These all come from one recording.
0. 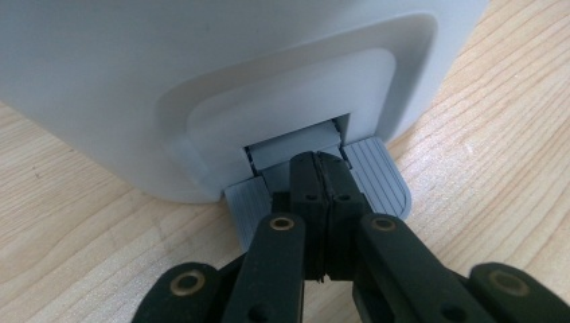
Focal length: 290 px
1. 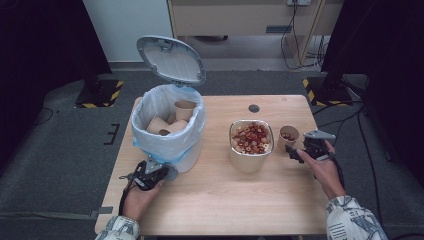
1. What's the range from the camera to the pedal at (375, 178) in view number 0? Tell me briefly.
0.107 m or so.
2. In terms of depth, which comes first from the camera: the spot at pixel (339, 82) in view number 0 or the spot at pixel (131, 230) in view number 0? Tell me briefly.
The spot at pixel (339, 82) in view number 0 is in front.
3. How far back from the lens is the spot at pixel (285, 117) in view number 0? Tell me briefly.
About 0.095 m.
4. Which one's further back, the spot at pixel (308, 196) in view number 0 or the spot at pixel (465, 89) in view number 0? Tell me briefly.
My answer is the spot at pixel (465, 89) in view number 0.
